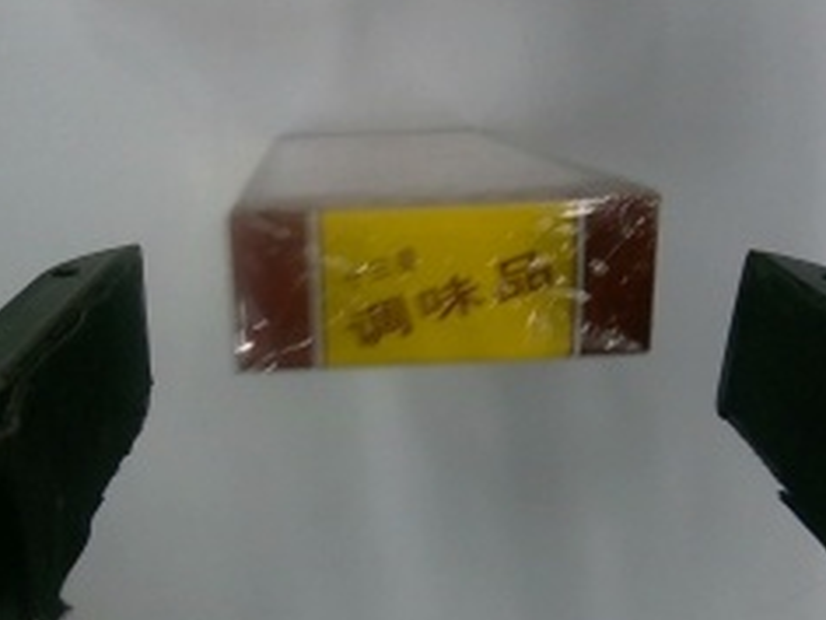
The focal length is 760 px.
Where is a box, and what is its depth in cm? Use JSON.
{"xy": [435, 250], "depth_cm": 10.2}
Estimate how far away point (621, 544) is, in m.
0.255
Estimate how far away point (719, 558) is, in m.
0.258
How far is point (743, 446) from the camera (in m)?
0.250
